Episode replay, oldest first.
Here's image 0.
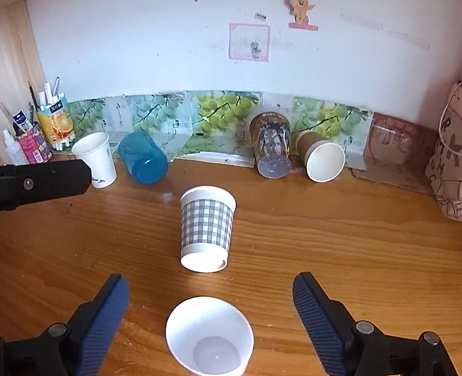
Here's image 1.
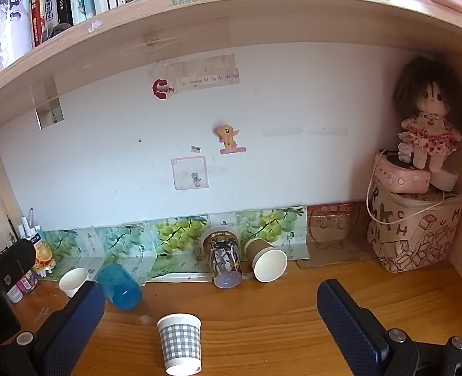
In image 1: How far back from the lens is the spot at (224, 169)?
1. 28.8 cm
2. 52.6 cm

2

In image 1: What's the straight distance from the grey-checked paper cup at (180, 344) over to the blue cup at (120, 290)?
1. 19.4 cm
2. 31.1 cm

1

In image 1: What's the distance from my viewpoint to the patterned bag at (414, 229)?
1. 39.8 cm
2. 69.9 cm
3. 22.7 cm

1

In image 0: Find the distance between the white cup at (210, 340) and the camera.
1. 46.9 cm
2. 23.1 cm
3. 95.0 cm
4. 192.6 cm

2

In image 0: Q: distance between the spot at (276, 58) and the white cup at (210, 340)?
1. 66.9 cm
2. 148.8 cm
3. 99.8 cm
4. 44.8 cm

4

